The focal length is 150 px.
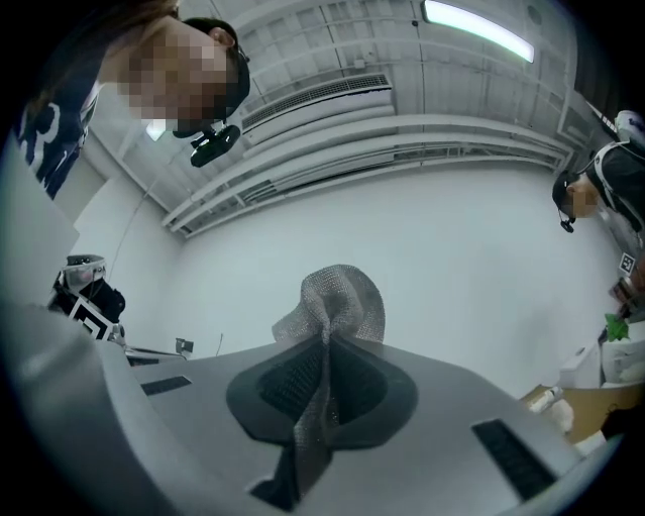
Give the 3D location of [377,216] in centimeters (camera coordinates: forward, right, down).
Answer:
(112.8, 42.4, -32.3)

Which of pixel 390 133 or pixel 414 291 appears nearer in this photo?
pixel 414 291

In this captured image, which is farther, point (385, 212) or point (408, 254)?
point (385, 212)

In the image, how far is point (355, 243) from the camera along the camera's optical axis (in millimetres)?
1066

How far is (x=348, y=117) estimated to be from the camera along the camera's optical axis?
100.7cm

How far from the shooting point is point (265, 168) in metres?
1.348

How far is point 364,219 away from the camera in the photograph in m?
1.151

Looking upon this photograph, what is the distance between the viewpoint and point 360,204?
49.12 inches

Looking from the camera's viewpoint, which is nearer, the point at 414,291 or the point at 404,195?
the point at 414,291

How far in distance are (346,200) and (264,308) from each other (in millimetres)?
1125

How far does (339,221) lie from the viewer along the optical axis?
121.9 cm

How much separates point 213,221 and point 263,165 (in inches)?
46.92

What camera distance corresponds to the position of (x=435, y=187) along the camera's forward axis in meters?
1.097

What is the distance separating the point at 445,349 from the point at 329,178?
5.418ft

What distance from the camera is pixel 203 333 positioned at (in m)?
1.091

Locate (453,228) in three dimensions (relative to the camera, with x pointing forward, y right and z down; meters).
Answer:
(0.870, 0.926, -0.208)

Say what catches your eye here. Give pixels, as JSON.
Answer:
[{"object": "long white ceiling tube light", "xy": [476, 27]}]

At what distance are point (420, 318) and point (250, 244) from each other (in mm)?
1498
